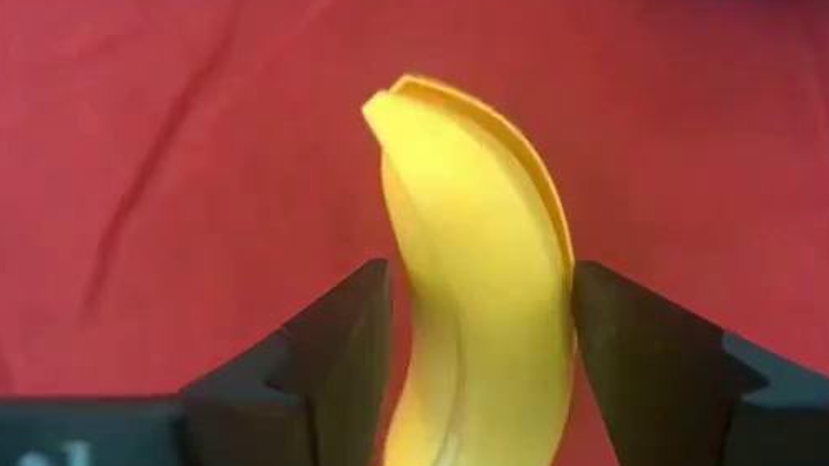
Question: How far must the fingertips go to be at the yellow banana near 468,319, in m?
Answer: It's 0.008 meters.

